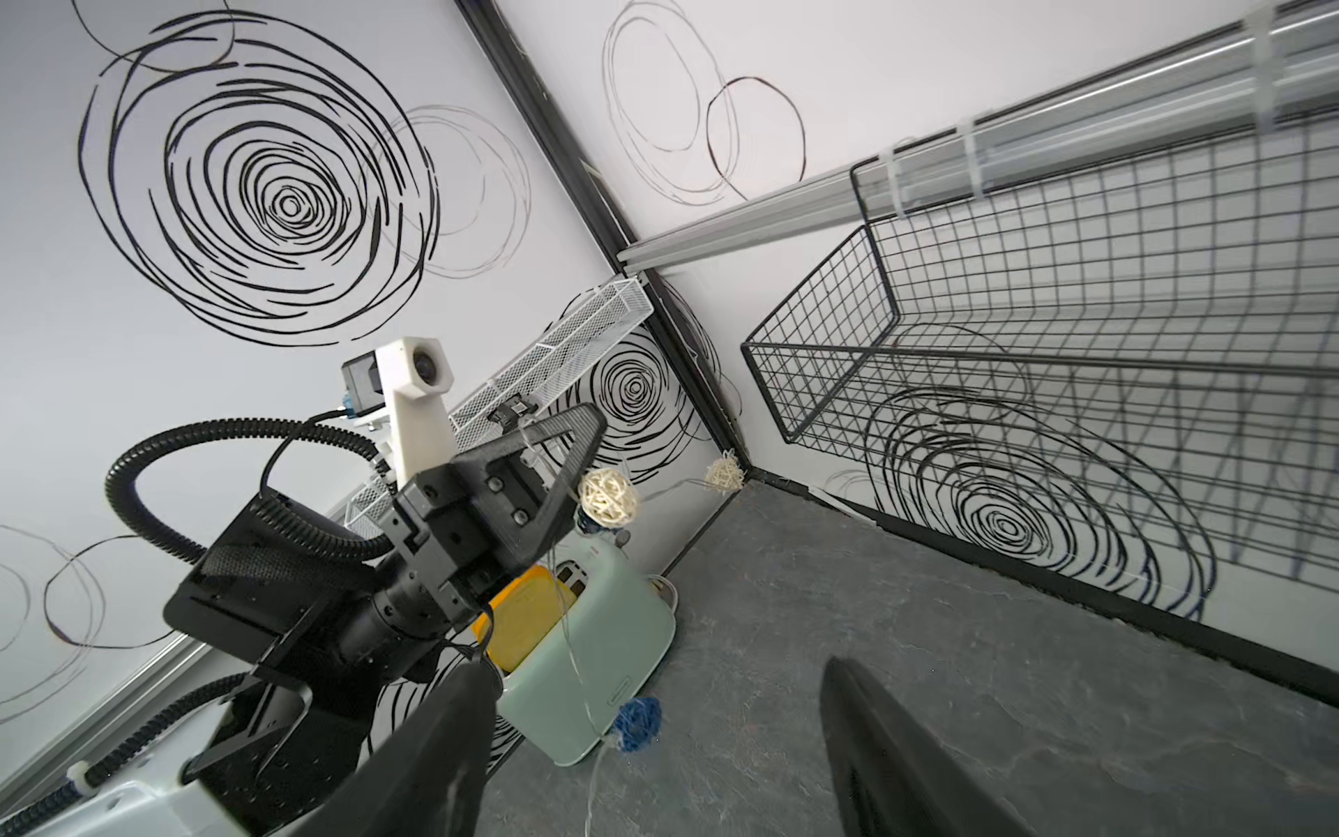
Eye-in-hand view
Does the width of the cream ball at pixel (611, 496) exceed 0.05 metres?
no

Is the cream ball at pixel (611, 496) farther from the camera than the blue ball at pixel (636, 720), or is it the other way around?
I think the blue ball.

